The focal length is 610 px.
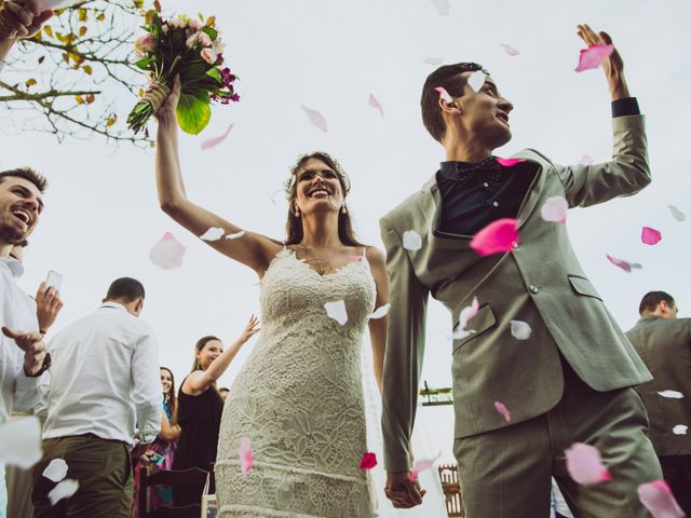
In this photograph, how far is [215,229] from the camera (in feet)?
7.86

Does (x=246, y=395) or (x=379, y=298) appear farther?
(x=379, y=298)

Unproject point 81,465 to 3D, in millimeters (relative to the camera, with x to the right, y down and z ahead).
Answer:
(-1279, 1002, 2965)

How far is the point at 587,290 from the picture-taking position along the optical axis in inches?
66.2

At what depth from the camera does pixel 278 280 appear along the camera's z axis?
238 cm

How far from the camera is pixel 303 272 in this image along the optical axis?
240cm

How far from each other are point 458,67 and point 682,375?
3.00m

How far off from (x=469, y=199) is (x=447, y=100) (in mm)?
471

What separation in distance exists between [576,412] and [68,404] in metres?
2.55

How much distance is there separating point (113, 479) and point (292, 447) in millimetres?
1477

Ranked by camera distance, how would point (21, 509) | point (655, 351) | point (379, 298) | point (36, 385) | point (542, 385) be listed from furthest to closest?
point (655, 351), point (21, 509), point (379, 298), point (36, 385), point (542, 385)

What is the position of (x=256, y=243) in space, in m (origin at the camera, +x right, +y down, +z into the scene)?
(-0.37, -0.07, 2.57)

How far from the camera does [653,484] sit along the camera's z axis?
137 centimetres

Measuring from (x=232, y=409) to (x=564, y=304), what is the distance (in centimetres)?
120

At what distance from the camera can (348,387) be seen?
7.22 feet

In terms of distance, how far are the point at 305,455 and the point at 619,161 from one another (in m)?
1.36

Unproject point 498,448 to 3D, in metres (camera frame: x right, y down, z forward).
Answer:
(0.39, 0.48, 1.55)

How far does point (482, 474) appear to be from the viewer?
1.56m

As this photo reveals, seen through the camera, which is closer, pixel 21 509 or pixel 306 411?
pixel 306 411

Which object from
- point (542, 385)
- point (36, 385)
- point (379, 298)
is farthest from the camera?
point (379, 298)

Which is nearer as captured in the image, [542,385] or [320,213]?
[542,385]

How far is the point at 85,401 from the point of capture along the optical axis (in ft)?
10.2

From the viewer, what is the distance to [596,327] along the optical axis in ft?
5.29
